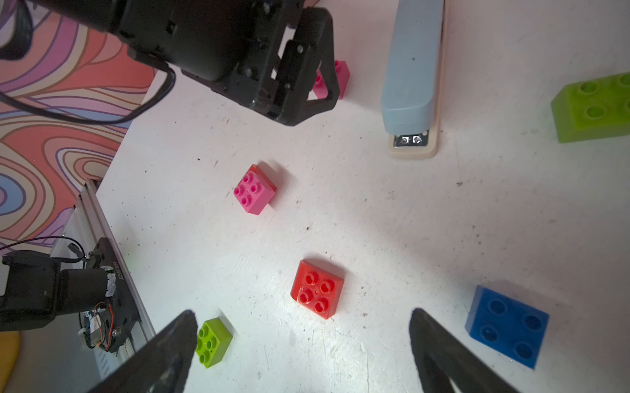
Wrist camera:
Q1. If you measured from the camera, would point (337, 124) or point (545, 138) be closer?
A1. Point (545, 138)

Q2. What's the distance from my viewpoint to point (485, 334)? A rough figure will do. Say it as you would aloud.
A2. Fourteen centimetres

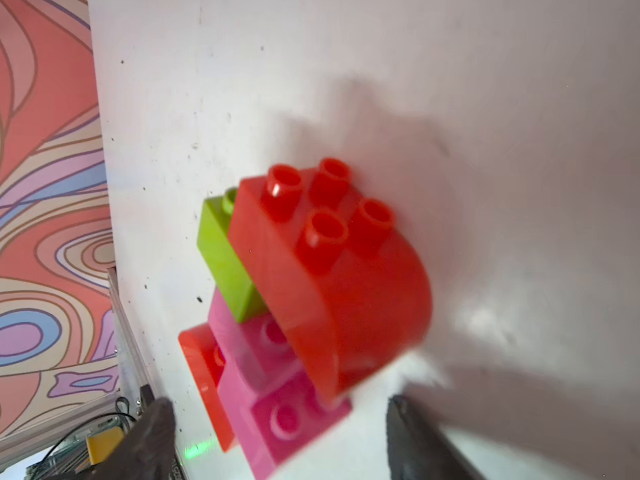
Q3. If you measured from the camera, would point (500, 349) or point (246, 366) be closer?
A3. Point (500, 349)

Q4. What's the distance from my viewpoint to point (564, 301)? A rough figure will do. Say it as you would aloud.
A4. Seven centimetres

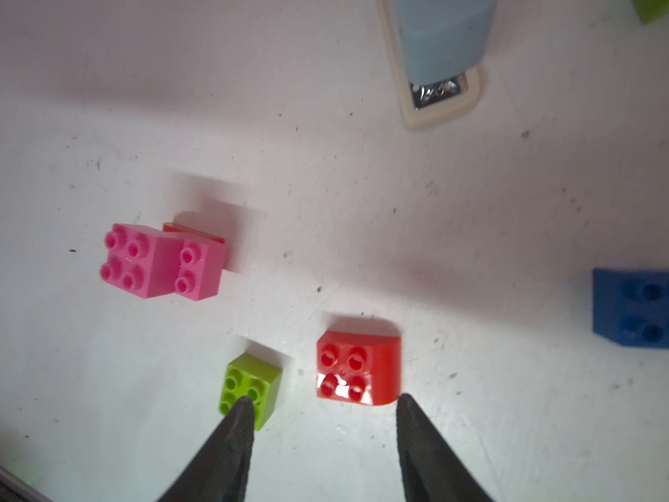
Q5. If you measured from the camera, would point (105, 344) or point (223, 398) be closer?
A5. Point (223, 398)

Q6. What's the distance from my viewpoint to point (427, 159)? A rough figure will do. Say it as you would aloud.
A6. Sixteen centimetres

